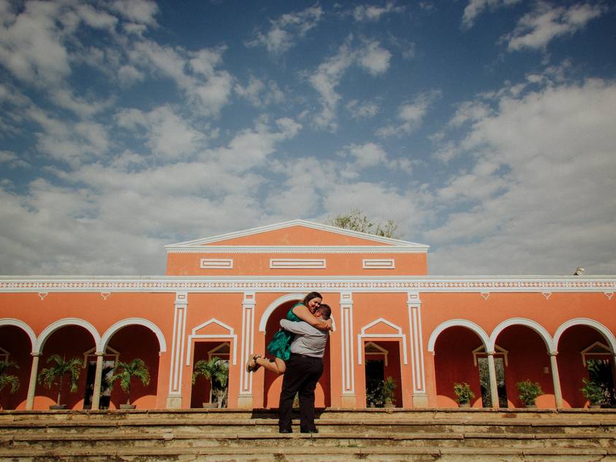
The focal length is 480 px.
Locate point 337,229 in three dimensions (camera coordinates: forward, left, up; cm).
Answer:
(1666, -104, 6)

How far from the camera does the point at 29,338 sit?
1565 centimetres

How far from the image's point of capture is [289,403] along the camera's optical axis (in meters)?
5.51

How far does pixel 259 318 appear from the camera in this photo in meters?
14.9

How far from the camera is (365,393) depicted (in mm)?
14176

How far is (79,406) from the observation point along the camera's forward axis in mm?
15257

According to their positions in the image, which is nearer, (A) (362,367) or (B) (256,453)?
(B) (256,453)

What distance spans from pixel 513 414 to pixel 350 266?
336 inches

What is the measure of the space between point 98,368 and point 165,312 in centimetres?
241

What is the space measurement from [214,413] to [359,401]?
25.1 feet

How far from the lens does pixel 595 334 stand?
1570 cm

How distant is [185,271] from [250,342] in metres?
3.57

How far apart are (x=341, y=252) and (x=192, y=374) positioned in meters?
6.17

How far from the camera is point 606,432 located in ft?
18.2

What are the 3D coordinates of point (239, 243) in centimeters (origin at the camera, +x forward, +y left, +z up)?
(1654, 237, -44)

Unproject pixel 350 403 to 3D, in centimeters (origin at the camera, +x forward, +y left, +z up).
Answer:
(1405, -126, -511)

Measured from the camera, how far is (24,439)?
5.06m

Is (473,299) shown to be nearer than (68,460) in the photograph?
No

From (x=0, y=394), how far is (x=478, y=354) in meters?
15.3

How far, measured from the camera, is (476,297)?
15017 millimetres

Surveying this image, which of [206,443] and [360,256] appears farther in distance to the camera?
[360,256]
